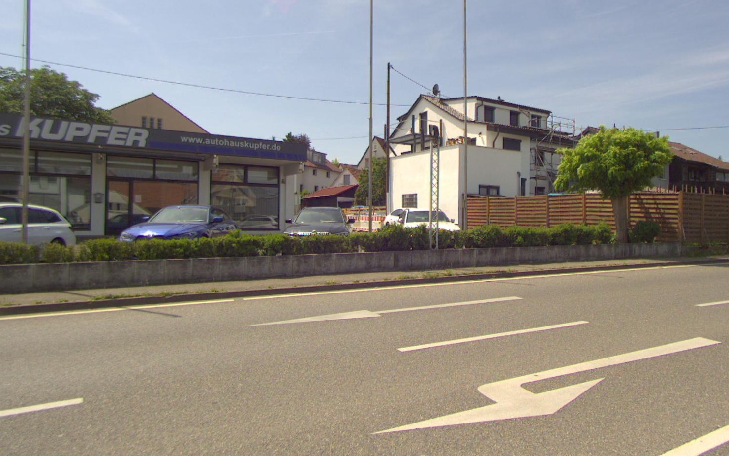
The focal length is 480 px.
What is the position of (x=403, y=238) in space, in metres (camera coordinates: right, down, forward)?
(0.96, 0.23, 11.91)

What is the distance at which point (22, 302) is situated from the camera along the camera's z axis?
713cm

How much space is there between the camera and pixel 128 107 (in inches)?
1944

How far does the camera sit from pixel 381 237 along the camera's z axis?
39.1 feet

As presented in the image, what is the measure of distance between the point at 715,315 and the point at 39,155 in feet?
70.4

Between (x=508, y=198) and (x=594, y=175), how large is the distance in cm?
700

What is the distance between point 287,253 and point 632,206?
14.0 m

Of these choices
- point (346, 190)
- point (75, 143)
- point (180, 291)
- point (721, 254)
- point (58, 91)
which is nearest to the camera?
point (180, 291)

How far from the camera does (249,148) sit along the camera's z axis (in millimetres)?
19982

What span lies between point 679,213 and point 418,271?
39.1 feet

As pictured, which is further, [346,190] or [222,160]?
[346,190]

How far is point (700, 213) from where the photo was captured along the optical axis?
56.9 ft

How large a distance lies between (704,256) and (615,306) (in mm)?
10444

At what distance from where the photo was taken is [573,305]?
767 cm

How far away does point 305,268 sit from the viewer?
35.0ft

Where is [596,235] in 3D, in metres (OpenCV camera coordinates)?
(7.52, 0.24, 15.42)

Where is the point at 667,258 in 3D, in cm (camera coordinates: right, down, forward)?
(918, 90, 1434)

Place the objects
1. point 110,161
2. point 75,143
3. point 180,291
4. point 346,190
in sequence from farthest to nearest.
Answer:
1. point 346,190
2. point 110,161
3. point 75,143
4. point 180,291

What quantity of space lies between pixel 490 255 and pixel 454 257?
1248mm

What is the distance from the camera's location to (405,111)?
37817mm

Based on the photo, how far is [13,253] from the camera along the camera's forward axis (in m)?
8.50

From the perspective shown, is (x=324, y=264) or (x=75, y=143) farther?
(x=75, y=143)

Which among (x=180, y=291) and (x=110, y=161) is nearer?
(x=180, y=291)
